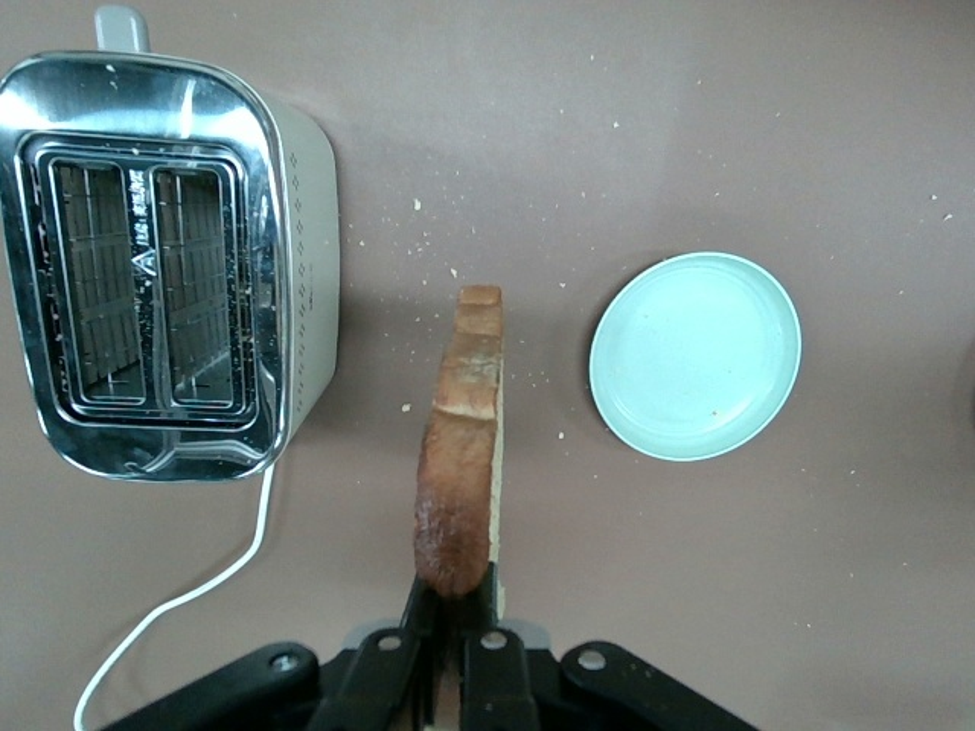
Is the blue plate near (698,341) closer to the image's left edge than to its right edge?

no

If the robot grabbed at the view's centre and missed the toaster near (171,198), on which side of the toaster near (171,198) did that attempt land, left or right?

right

